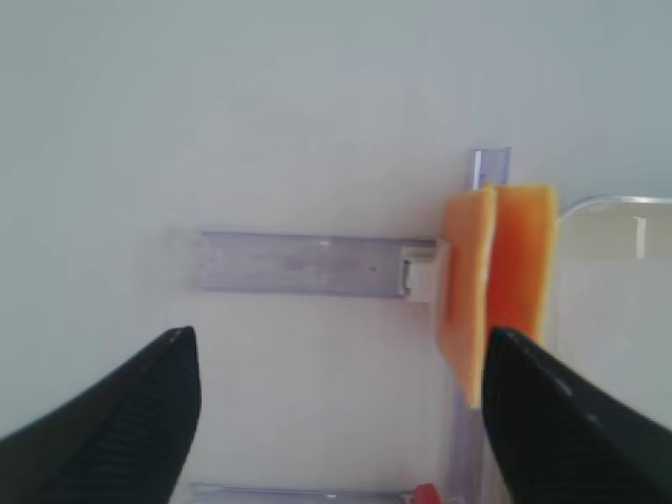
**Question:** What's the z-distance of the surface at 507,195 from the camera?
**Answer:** 8.9 in

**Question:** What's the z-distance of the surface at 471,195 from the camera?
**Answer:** 8.6 in

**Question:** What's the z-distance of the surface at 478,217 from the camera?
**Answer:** 8.0 in

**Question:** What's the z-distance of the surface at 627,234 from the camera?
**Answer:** 11.2 in

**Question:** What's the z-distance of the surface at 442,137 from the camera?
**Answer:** 11.2 in

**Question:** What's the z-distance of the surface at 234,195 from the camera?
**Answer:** 11.4 in

